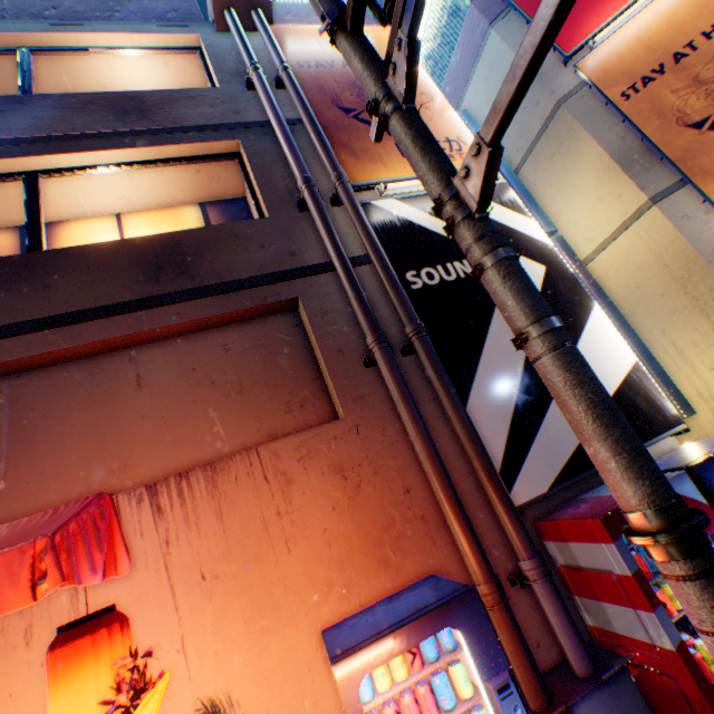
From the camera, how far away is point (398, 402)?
146 inches

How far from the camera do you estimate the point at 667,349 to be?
22.9 feet

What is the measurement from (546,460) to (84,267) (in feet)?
18.5

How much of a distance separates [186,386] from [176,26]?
7.06 meters

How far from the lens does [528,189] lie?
8.91 meters

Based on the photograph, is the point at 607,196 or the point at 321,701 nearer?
the point at 321,701

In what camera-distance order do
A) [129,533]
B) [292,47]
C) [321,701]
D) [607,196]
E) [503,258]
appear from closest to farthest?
[503,258] → [321,701] → [129,533] → [292,47] → [607,196]

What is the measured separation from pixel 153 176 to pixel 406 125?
4974 mm

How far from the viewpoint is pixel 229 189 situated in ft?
20.2

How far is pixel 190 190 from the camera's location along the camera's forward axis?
19.4 feet

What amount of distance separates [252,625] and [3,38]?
9.19m

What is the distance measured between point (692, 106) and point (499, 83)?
14.0 ft

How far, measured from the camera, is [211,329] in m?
4.38

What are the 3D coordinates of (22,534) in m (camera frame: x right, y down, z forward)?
(-2.48, 1.32, 2.65)

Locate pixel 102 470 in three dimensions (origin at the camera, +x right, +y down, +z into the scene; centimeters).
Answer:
(-252, 112, 353)

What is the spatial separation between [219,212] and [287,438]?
4.47 metres

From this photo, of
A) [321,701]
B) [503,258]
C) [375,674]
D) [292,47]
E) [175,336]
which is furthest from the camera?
[292,47]

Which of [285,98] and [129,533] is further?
[285,98]

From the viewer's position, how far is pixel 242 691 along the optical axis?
9.14ft

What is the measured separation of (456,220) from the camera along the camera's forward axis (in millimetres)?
1943

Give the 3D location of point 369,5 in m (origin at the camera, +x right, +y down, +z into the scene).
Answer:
(0.09, -2.52, 2.55)

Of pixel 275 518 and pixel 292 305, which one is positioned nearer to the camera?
pixel 275 518

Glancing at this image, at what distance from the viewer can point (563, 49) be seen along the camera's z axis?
24.7 ft
